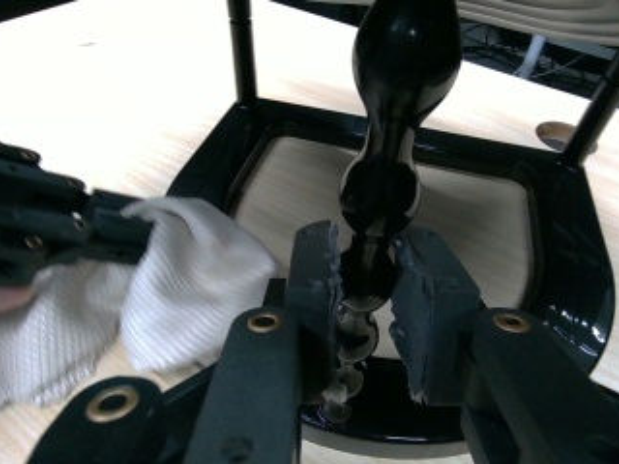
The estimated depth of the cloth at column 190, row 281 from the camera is 20.0 centimeters.
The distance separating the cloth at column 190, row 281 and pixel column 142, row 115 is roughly 20.6 centimeters.
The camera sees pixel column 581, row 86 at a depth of 165.1 centimeters.
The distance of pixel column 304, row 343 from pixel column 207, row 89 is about 34.6 centimeters.
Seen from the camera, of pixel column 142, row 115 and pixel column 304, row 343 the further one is pixel column 142, row 115.
